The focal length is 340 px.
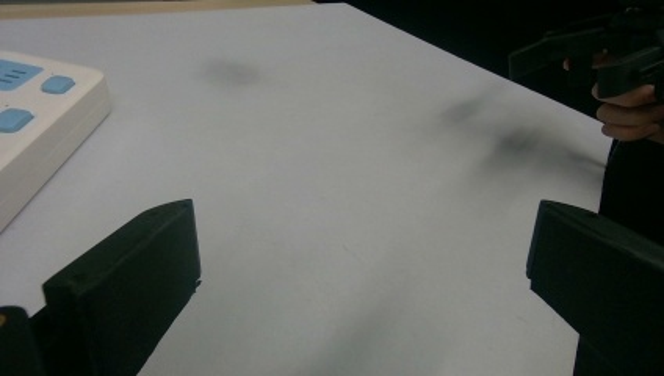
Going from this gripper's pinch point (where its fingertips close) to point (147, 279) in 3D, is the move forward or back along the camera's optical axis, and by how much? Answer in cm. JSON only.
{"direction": "back", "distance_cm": 4.6}

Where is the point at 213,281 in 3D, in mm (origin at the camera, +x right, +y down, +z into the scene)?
(-58, 47, 169)

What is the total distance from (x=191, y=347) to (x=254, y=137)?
0.16 meters

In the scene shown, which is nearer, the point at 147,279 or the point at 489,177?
the point at 147,279

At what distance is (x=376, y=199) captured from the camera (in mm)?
246

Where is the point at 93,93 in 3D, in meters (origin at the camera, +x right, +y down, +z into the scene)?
(-0.152, -0.060, 0.216)

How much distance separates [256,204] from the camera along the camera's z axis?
214mm

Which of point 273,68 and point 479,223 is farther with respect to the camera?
point 273,68

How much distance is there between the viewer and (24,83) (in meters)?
0.20

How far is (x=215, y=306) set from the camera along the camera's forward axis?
0.16 m

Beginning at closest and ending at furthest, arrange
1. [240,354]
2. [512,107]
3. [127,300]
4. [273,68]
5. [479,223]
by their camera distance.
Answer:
[127,300] → [240,354] → [479,223] → [273,68] → [512,107]

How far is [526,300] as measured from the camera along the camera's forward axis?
211mm

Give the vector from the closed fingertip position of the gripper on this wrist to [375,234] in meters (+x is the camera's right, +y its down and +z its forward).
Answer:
(0.018, 0.024, 0.108)

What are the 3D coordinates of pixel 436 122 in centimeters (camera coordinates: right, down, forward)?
(11.4, -6.9, 36.5)

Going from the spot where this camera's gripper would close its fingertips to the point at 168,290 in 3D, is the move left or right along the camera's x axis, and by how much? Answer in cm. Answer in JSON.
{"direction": "left", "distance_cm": 4.6}

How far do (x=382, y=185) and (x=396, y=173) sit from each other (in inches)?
0.95

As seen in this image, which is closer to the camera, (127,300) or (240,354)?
(127,300)

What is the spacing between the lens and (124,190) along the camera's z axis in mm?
196

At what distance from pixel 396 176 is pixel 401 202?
31mm

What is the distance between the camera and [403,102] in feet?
1.25

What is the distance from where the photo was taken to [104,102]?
23.2 centimetres

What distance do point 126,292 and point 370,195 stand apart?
200mm

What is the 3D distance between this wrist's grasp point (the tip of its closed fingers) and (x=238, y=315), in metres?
0.09

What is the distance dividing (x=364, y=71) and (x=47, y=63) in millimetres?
312

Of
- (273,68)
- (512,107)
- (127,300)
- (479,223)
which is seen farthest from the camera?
(512,107)

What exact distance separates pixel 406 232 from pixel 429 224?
23 millimetres

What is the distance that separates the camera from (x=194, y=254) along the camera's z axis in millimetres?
83
